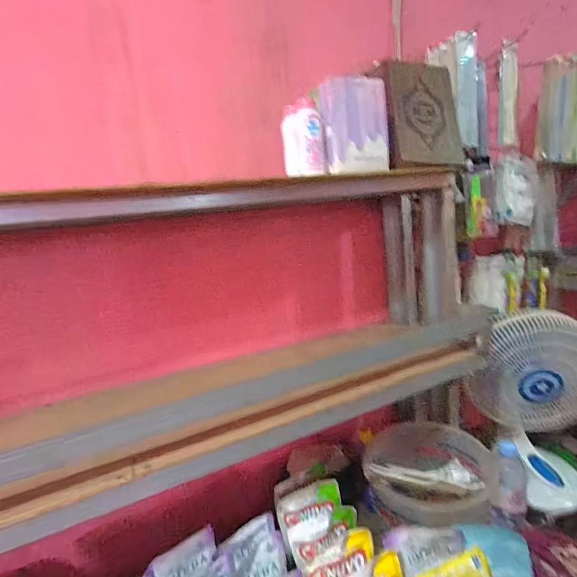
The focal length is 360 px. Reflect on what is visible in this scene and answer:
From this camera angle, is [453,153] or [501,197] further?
[501,197]

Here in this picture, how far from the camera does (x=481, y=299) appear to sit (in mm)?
1022

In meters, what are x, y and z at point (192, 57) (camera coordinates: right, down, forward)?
(-0.196, -0.473, 0.728)

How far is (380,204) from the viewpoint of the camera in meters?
0.92

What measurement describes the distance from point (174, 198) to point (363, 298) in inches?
20.53

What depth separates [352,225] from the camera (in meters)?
0.88

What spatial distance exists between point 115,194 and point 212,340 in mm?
396

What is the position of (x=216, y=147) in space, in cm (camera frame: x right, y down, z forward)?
(-15.7, -30.5, 77.0)

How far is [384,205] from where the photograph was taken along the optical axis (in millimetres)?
916

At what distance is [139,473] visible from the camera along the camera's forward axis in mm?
462

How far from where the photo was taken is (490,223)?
890 mm

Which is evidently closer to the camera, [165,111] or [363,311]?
[165,111]

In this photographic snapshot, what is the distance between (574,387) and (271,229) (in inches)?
34.01

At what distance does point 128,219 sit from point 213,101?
0.31 metres

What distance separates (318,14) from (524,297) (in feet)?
3.08

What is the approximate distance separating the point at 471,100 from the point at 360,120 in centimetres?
45.5

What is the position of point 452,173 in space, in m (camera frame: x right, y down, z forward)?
(0.341, -0.240, 0.738)

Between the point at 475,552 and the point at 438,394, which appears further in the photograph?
the point at 438,394

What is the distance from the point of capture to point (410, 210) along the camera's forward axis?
33.91 inches

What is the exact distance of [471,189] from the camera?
2.896ft

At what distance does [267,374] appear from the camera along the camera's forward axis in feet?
2.86

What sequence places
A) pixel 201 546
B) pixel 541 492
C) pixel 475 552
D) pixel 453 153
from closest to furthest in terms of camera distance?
pixel 475 552
pixel 201 546
pixel 453 153
pixel 541 492

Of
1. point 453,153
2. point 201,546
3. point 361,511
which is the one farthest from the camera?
point 361,511
